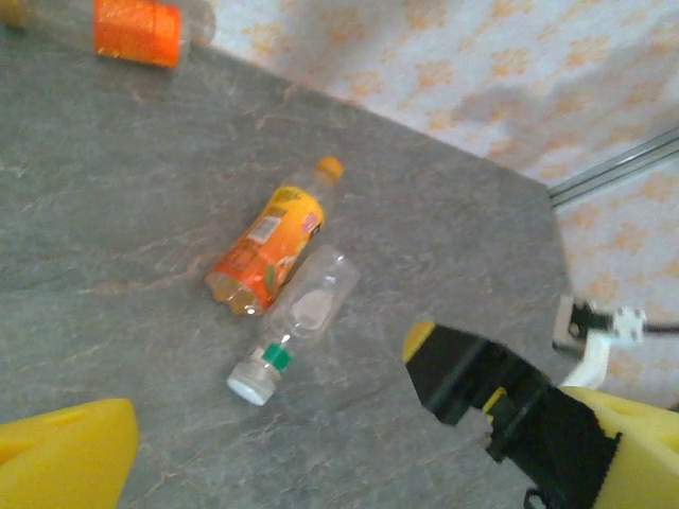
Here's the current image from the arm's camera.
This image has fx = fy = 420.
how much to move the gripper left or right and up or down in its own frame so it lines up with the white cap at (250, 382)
left 7.5 cm, down 17.9 cm

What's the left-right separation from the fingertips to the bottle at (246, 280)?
left 8.0 cm

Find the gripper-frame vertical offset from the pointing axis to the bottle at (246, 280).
down 10.4 cm

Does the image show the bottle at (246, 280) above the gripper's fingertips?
yes

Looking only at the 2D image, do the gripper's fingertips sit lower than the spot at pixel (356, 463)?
no

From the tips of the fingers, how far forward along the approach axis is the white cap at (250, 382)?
about 20.2 cm

